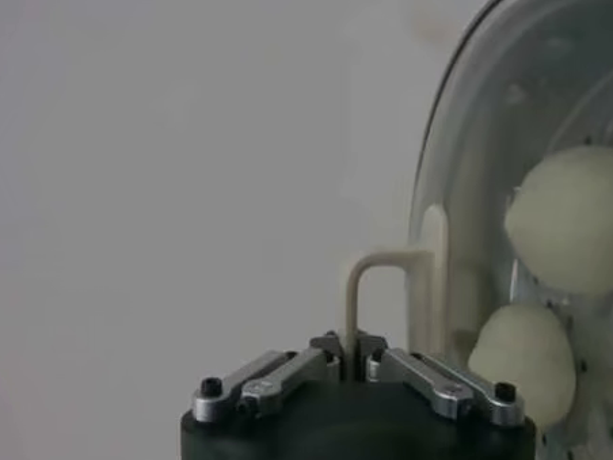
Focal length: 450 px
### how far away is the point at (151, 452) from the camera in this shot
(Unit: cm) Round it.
52 cm

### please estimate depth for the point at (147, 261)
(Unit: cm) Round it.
53 cm

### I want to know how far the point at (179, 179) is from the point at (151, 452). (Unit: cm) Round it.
31 cm

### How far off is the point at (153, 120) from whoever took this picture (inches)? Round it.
20 in

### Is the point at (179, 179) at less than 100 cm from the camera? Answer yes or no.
yes

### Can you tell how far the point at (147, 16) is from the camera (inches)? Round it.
20 in

